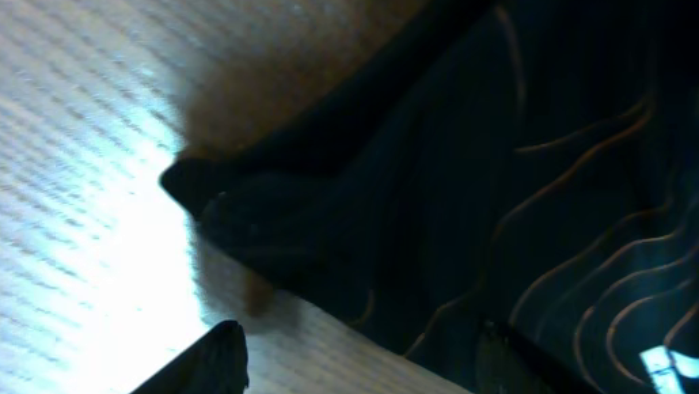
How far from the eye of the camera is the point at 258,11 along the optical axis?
81mm

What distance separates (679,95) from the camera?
0.292ft

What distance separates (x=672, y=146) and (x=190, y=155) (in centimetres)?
10.2

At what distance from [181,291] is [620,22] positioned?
0.107 meters

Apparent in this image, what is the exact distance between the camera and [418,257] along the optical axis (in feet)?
0.317

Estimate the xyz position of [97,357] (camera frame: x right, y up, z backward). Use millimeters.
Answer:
(-59, -38, -105)

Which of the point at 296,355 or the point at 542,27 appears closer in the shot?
the point at 542,27

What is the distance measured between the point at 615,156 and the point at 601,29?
0.027 metres

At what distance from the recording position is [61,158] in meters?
0.087

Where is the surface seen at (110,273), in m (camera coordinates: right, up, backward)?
(-0.052, -0.017, -0.097)

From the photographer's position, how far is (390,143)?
0.087 meters

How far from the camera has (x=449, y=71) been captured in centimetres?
8.3

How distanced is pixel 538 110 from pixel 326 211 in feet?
0.156

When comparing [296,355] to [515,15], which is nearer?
[515,15]

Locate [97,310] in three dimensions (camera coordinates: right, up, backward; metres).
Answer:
(-0.056, -0.025, -0.100)

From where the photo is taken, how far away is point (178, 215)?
94 mm

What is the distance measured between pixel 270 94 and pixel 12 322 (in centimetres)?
7.7

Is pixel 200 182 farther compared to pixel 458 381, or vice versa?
pixel 458 381

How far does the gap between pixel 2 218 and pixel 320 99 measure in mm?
69

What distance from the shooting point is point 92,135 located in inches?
3.39

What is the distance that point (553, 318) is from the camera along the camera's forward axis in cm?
10.7
